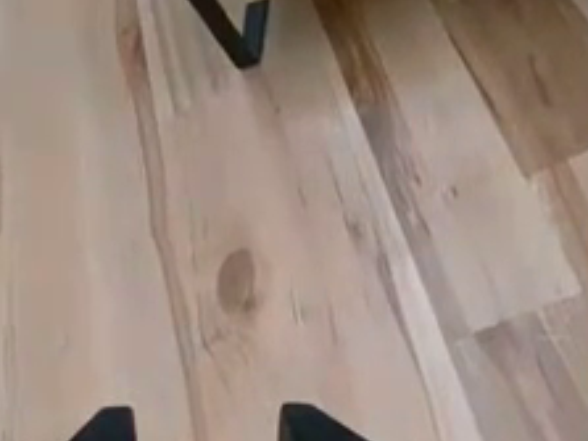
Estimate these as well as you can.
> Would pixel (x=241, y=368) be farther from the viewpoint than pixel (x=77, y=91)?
No
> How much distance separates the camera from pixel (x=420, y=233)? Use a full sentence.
The distance from the camera to pixel (x=420, y=233) comes out to 12.6 inches.
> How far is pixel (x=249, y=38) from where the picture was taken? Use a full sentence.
The depth of pixel (x=249, y=38) is 15.9 inches.
